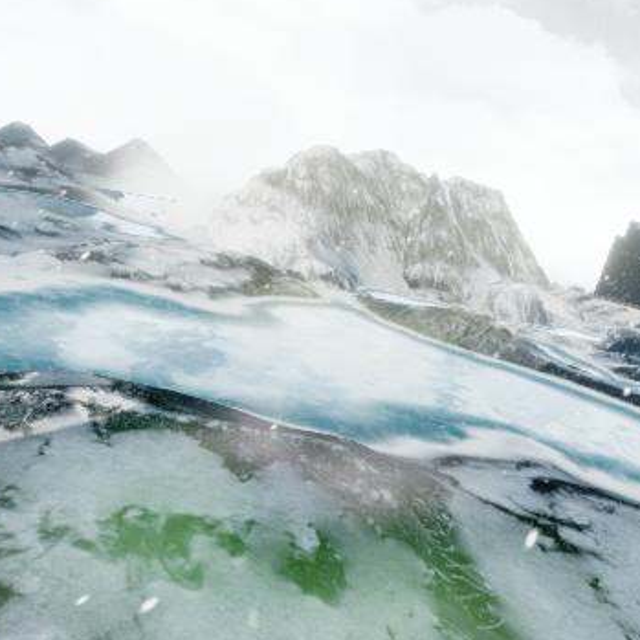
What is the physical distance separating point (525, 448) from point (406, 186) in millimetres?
24343

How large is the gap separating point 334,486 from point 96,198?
1168 inches

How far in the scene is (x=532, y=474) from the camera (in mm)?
7965

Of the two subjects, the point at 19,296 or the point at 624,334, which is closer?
the point at 19,296

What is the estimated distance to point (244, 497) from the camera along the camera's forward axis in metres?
4.68

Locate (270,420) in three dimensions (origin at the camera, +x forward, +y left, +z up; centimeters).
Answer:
(818, 69, -145)

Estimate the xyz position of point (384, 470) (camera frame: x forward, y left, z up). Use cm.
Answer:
(581, -66, -154)

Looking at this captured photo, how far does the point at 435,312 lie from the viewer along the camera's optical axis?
17503 millimetres

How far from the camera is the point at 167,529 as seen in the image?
4089 mm

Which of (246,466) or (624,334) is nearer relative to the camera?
(246,466)

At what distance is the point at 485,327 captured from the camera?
55.7ft

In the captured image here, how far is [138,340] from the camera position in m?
11.5

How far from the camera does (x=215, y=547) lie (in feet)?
13.3

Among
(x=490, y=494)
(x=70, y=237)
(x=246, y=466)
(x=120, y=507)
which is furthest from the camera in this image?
(x=70, y=237)

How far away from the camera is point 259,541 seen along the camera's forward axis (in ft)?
13.9

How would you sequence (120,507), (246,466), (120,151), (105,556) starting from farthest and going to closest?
(120,151) > (246,466) > (120,507) > (105,556)

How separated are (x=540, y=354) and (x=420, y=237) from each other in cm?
1269

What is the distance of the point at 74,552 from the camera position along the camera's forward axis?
3682mm

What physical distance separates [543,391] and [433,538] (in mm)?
10127

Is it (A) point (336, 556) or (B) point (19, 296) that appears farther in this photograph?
(B) point (19, 296)

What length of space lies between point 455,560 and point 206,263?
14026 mm

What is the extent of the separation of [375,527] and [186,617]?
1.89 metres

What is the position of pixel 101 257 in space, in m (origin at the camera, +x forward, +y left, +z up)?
(15.64, 5.66, 1.54)
